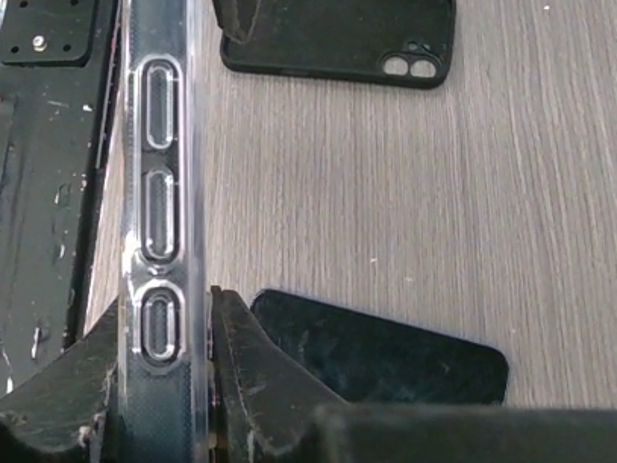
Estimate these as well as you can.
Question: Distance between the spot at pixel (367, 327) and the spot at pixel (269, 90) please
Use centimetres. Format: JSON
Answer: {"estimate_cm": 17.2}

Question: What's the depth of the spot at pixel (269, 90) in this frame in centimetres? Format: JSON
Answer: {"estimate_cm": 44.5}

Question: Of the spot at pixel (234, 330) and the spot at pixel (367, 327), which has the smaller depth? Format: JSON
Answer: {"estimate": "spot at pixel (234, 330)"}

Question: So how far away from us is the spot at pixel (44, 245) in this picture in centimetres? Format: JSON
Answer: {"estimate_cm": 40.8}

